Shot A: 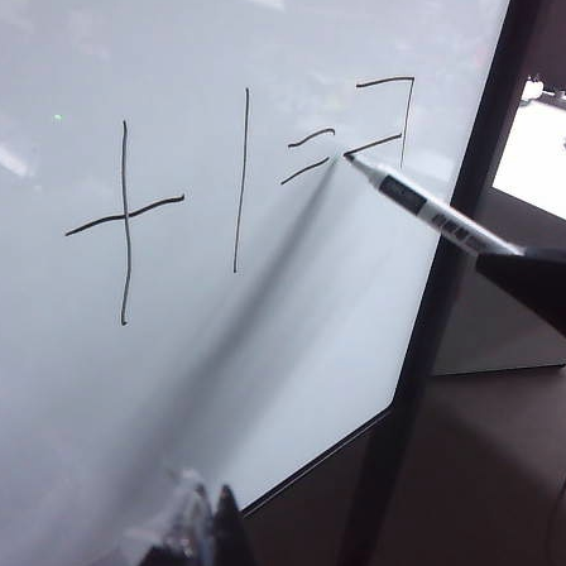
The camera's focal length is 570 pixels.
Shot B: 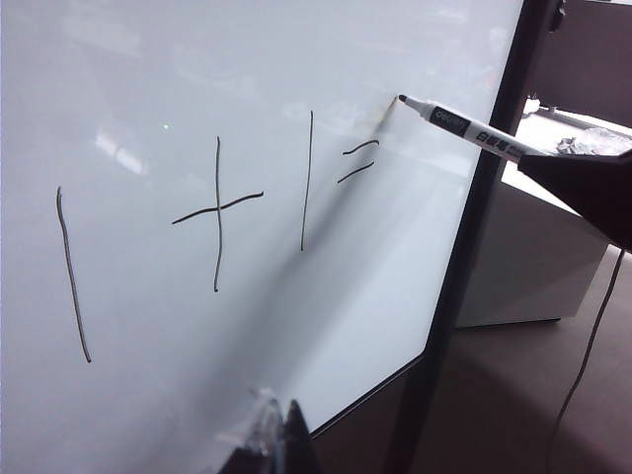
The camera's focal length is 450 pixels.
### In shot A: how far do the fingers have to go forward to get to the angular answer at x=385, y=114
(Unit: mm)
319

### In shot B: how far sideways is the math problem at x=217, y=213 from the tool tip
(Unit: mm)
left: 59

